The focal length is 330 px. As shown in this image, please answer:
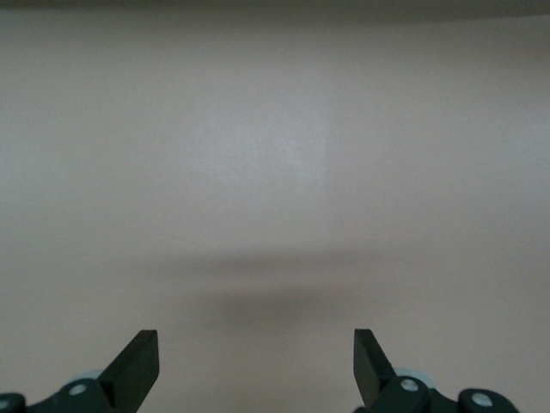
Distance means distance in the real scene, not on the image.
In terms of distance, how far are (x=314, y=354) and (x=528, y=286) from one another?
0.377 meters

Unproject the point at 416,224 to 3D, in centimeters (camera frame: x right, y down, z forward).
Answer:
(22.7, 2.3, 54.3)

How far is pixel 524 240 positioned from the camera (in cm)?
54.9

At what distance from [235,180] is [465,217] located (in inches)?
14.97

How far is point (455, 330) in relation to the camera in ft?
1.814

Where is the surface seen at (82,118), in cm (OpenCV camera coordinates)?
(-30.8, -14.5, 52.0)

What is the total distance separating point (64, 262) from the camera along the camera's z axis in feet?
1.740

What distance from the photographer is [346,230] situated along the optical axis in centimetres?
54.0

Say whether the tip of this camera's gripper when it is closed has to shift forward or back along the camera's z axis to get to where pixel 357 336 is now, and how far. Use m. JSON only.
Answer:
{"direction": "back", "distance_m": 0.025}

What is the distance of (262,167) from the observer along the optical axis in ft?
1.745

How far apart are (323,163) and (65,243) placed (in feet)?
1.417

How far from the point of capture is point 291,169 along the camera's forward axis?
53.3cm

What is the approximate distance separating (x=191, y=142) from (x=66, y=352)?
1.300ft

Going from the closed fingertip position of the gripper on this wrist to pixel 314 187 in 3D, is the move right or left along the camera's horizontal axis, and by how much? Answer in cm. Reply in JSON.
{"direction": "right", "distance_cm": 7.0}

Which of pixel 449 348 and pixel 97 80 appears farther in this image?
pixel 449 348

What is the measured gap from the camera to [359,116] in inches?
20.94

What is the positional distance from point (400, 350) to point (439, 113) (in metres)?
0.395

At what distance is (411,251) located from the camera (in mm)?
545

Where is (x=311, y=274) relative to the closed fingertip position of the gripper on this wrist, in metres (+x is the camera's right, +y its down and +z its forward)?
(0.065, 0.041, 0.378)

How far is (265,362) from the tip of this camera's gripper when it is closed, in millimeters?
427

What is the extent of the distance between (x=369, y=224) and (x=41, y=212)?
0.524 metres

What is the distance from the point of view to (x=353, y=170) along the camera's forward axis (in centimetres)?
53.6

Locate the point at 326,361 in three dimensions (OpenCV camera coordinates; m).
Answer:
(0.080, 0.251, 0.549)
